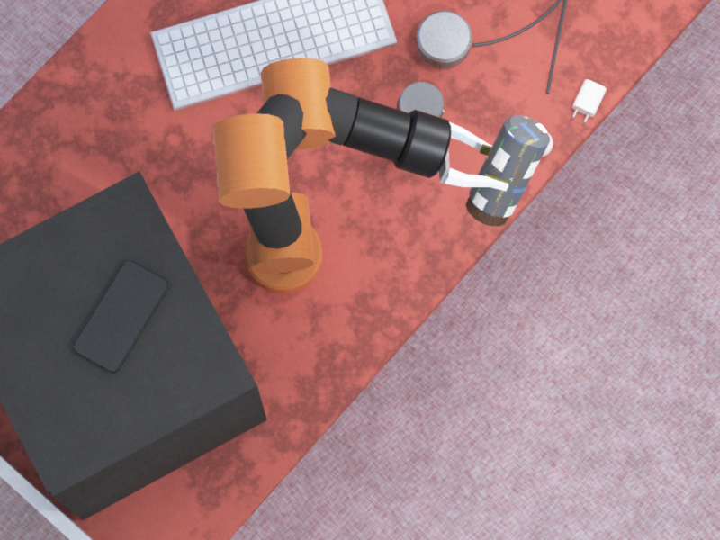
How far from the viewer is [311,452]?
3618mm

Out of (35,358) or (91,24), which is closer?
(35,358)

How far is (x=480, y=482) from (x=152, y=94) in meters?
1.08

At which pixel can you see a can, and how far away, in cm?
(444, 39), 293.2 cm

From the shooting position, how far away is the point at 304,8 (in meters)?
2.96

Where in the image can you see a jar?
(509, 166)

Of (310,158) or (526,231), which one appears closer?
(310,158)

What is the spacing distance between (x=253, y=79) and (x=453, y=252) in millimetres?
406

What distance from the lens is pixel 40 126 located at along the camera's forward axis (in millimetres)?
2935

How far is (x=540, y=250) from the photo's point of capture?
3.71 m

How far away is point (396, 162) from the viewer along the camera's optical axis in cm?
251.6

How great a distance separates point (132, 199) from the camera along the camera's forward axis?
2.61 metres

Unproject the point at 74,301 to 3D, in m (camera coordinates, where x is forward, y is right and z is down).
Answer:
(2.576, -0.383, 0.042)

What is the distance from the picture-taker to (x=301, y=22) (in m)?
2.96

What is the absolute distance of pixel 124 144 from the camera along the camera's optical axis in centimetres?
292.8

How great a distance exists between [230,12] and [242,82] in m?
0.12

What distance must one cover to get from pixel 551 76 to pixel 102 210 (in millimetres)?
761

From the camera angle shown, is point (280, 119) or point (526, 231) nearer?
point (280, 119)

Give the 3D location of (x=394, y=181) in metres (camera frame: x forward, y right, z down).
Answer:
(2.915, 0.053, -0.135)
